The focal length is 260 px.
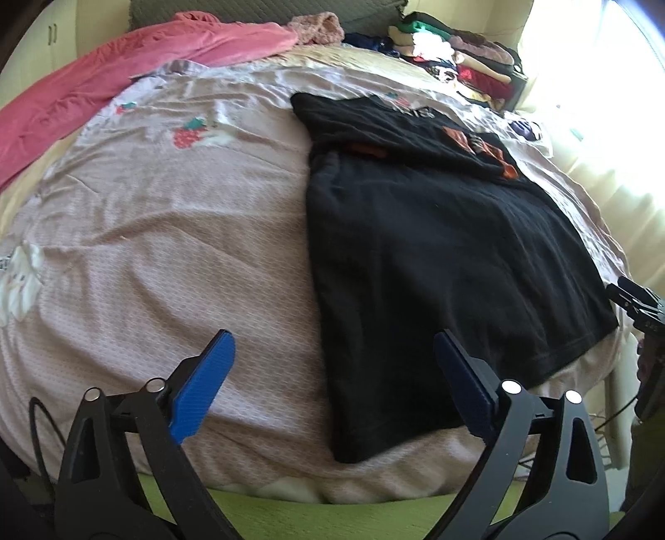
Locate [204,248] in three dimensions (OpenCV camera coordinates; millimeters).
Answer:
(-84, -11, 153)

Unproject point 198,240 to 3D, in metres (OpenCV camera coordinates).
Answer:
(-0.090, -0.017, 0.156)

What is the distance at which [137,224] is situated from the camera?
0.504 ft

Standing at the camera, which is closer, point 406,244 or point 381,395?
point 381,395

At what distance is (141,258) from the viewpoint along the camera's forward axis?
0.456 feet

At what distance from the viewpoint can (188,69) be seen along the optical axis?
18.04 inches

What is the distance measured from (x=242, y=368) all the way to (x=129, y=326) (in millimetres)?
76

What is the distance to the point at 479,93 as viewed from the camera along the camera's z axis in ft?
4.197

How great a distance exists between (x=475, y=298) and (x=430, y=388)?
0.075 metres

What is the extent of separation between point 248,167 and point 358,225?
0.421ft

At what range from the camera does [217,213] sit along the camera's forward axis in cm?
16.5

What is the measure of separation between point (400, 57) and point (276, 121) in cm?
169.7

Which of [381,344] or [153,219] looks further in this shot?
[153,219]

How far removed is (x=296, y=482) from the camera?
100mm

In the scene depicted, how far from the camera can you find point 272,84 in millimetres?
367

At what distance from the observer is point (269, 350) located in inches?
5.05

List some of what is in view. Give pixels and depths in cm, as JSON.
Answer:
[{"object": "pink bedsheet", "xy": [166, 233], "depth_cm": 15.4}, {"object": "black T-shirt", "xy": [437, 258], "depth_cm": 17.3}]

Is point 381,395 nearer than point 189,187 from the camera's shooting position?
Yes
